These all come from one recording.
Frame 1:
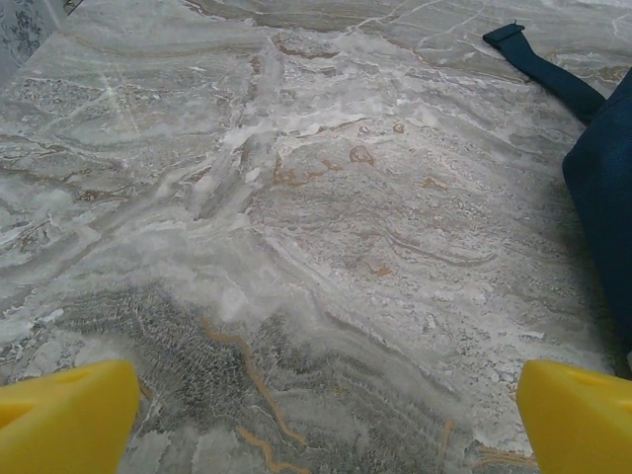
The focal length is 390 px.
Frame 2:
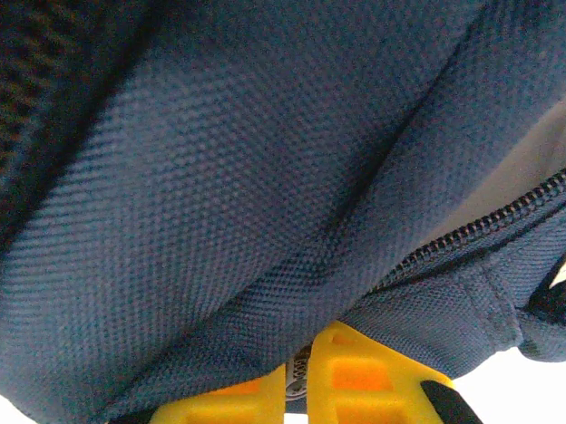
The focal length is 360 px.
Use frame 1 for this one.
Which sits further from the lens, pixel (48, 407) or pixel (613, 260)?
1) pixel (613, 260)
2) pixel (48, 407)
1
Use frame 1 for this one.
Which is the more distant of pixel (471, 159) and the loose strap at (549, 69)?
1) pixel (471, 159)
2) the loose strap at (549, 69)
2
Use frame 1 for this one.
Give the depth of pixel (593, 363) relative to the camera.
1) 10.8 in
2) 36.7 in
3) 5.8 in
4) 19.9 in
3
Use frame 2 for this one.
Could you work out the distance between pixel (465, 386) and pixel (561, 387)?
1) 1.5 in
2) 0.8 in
1
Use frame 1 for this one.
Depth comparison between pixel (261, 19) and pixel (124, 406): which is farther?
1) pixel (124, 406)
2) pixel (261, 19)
2
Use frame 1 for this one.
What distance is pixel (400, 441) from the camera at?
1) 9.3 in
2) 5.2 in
2
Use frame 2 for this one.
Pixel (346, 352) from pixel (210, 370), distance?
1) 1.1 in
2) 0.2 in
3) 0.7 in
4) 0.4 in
1
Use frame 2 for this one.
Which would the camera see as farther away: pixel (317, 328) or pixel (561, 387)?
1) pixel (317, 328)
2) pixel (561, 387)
2
